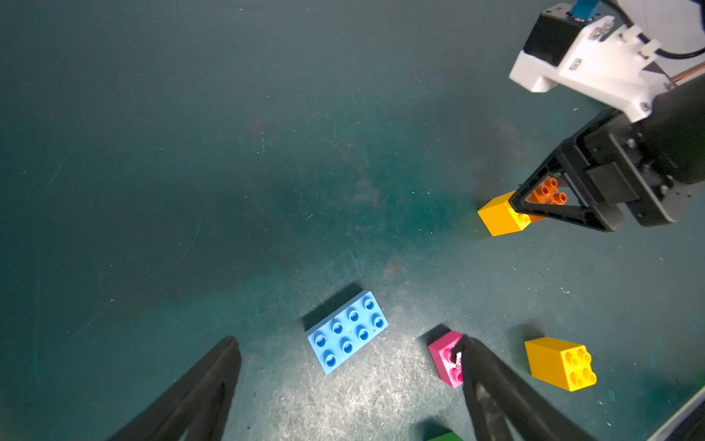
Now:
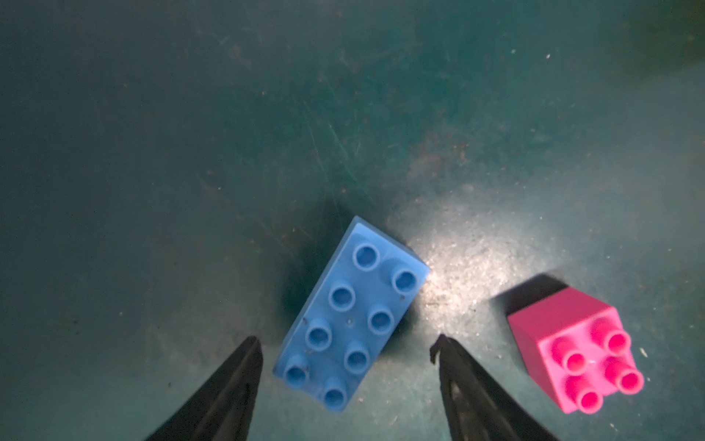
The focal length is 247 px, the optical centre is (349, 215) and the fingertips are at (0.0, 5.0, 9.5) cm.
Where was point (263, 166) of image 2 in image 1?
[322, 269]
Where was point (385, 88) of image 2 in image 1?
[373, 239]
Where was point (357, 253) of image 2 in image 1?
[366, 302]
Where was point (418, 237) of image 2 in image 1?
[387, 305]
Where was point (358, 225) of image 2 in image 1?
[369, 292]
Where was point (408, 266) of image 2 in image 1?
[382, 317]
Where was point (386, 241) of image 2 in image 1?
[376, 303]
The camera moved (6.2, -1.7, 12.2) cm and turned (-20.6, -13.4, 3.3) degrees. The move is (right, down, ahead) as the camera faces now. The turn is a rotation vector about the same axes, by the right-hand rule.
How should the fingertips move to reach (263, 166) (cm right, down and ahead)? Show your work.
Match in image 1: (322, 269)
Lens distortion: small
Corrected for the turn = (322, 269) rotated by (20.6, 13.4, -3.3) degrees = (381, 179)
Disparity in x = 381 − 263 = 118 px
Pixels from centre = 381 − 349 = 32 px
Depth = (focal length × move right − pixels from centre × move ahead) / disparity = (247 × 6.2 − 32 × 12.2) / 118 = (1531.4 − 390.4) / 118 = 1141 / 118 = 9.7 cm
Right of the camera = (x − centre x) × depth / focal length = (263 − 349) × 9.7 / 247 = -3.4 cm
Down from the camera = (y − centre y) × depth / focal length = (166 − 215) × 9.7 / 247 = -1.9 cm
From the fingertips = (right, down, depth) − fingertips = (-3.4, -1.9, 9.7) − (0.0, 5.0, 9.5) = (-3.4, -6.9, 0.2) cm
Between the fingers? no
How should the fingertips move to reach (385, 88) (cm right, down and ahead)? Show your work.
Match in image 1: (373, 239)
Lens distortion: small, but non-square pixels can throw off triangulation
Estimated depth ≈ 9.6 cm
Right of the camera ≈ 1.4 cm
Down from the camera ≈ -4.6 cm
From the fingertips = (right, down, depth) − fingertips = (1.4, -4.6, 9.6) − (0.0, 5.0, 9.5) = (1.4, -9.6, 0.1) cm
Between the fingers? no
